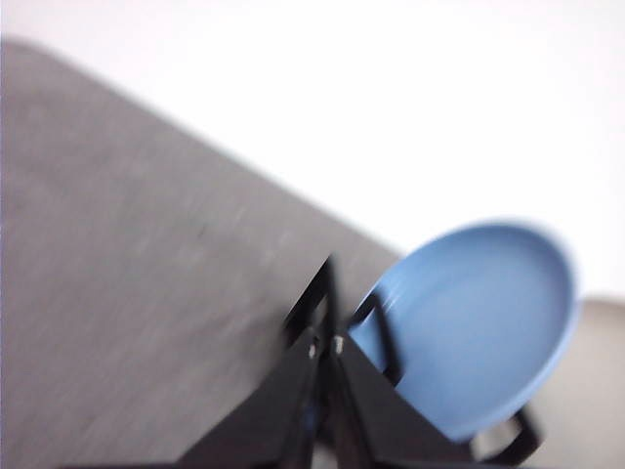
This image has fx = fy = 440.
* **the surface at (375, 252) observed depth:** 0.67 m
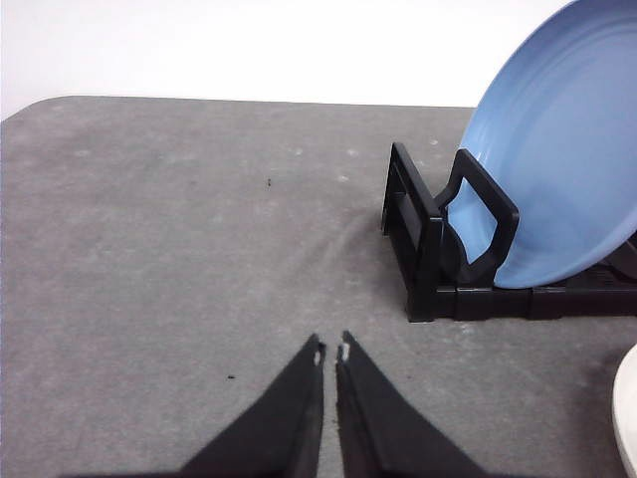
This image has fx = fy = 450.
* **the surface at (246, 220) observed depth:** 0.40 m
